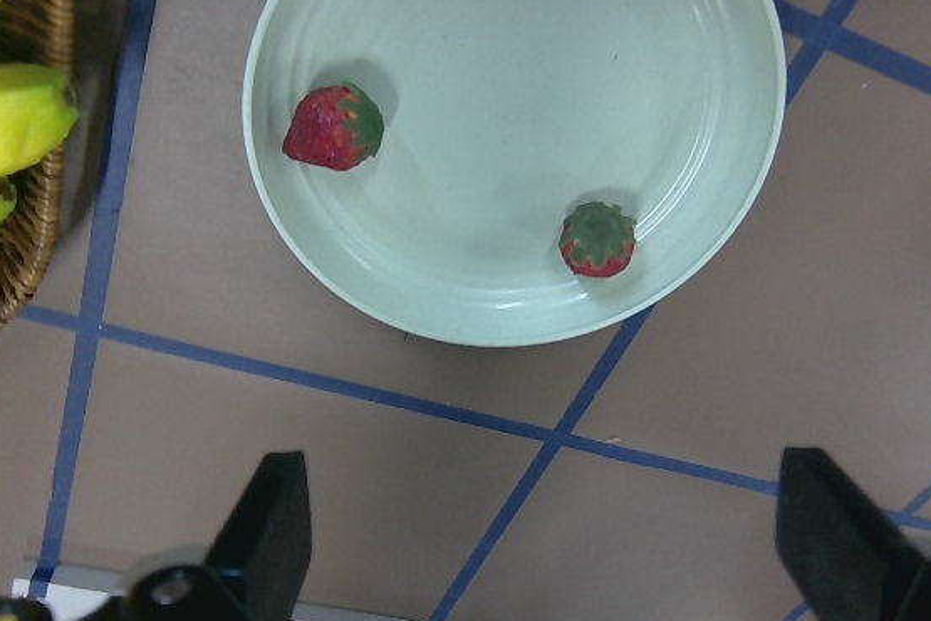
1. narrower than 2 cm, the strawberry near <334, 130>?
no
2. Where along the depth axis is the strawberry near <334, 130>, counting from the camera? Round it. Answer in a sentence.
The range from the camera to the strawberry near <334, 130> is 27 cm.
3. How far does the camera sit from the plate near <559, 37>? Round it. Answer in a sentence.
Along the camera's viewing axis, the plate near <559, 37> is 29 cm out.
